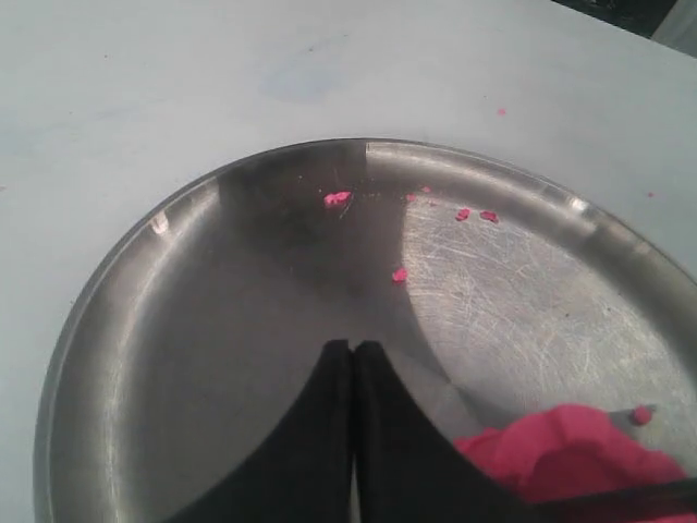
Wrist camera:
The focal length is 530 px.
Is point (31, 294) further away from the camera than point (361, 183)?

No

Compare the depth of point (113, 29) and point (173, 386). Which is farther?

point (113, 29)

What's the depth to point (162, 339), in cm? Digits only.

17.7

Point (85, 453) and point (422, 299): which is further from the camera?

point (422, 299)

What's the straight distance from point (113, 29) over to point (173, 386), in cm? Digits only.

24.7

